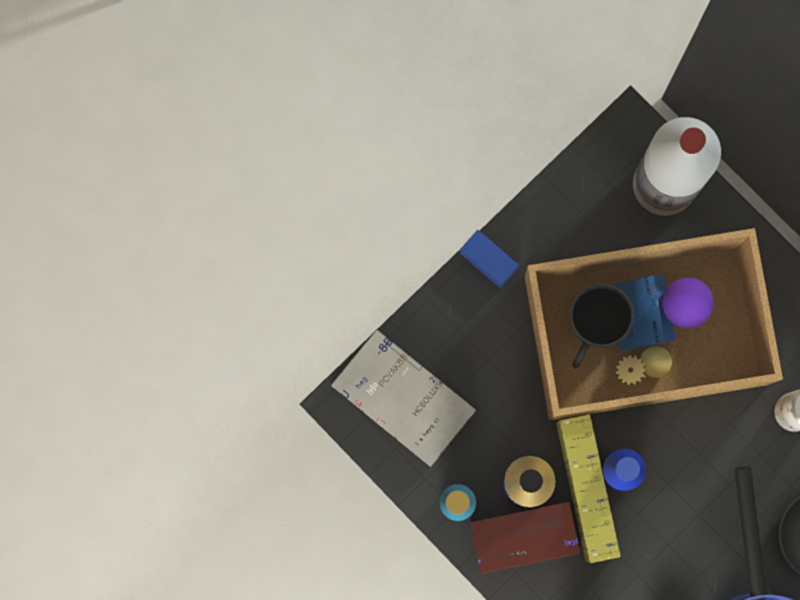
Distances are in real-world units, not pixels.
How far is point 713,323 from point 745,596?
36.9cm

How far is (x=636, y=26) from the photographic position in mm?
3202

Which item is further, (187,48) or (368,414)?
(187,48)

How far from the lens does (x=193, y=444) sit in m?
3.147

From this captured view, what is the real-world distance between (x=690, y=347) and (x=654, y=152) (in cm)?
33.4

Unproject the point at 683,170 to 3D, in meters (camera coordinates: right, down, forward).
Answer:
(0.350, -0.160, 2.250)

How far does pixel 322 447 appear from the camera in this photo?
313.9cm

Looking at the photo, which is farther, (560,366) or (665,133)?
(560,366)

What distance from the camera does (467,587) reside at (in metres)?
3.104

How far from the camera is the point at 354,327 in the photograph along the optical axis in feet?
10.366

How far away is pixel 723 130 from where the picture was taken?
3.020 meters

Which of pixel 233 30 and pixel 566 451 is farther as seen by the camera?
pixel 233 30

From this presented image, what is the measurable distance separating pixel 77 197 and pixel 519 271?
1020 millimetres

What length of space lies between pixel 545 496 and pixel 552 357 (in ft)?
0.710

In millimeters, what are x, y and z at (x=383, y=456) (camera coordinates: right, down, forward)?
(-22, 213, 2483)

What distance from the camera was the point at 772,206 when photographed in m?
3.142

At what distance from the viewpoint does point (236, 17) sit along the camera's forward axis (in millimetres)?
3227
